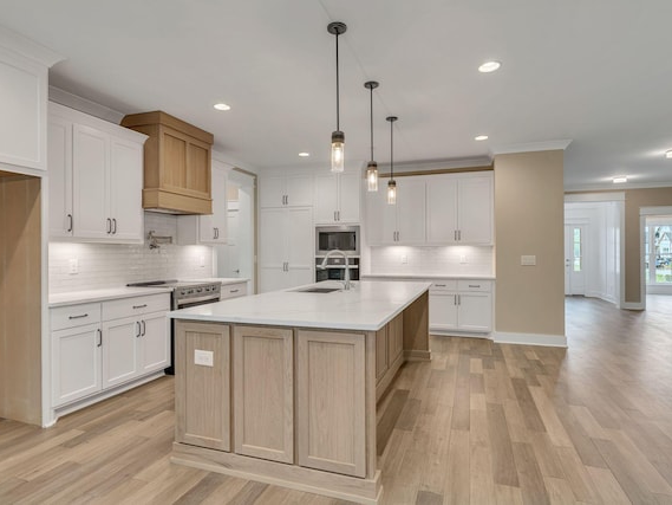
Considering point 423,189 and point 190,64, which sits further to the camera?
point 423,189

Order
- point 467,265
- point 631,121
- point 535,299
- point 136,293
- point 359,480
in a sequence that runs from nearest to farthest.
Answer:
point 359,480 → point 136,293 → point 631,121 → point 535,299 → point 467,265

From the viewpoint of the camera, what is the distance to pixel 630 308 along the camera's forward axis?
8.43 m

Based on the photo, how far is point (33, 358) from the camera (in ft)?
9.38

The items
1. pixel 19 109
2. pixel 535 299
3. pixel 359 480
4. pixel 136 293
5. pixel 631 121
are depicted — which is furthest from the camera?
pixel 535 299

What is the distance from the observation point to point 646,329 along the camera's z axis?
6.35 metres

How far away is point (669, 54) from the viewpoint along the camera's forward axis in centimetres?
287

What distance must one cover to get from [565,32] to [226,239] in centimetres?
418

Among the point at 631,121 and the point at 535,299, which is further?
the point at 535,299

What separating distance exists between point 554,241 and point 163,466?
4.97m

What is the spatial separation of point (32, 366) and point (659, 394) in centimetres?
499

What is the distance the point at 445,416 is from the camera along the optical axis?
3042 millimetres

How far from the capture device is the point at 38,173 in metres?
2.81

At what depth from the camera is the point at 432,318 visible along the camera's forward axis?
19.4 feet

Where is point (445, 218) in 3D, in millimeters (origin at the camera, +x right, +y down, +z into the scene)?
(1663, -519, 6107)

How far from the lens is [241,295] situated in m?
5.15

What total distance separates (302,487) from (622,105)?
14.1 ft

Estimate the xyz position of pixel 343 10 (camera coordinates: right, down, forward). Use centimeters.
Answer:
(4, -141, 235)

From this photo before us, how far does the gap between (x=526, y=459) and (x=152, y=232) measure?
4.09 meters

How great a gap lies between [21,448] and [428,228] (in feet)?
17.2

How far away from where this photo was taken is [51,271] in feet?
11.4

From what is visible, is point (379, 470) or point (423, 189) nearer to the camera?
point (379, 470)

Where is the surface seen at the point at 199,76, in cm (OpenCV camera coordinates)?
(-109, -140, 321)
